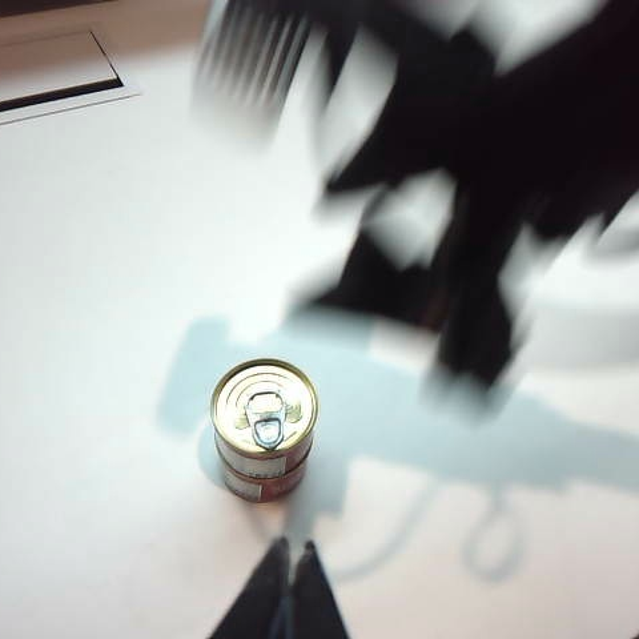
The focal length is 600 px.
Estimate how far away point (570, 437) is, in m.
0.412
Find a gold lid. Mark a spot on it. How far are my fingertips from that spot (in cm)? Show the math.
Where the fingertips would meet: at (294, 563), depth ≈ 9.5 cm
Gold lid: at (264, 400), depth ≈ 31.8 cm
Ahead = object depth - fingertip depth = 31.8 - 9.5 = 22.3 cm
Right of the fingertips ≈ -3.8 cm
Down from the fingertips ≈ 0.4 cm
Total distance = sqrt(ahead^2 + right^2 + down^2) = sqrt(22.3^2 + (-3.8)^2 + 0.4^2) = 22.6 cm
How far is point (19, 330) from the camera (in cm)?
40.3
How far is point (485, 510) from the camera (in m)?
0.374
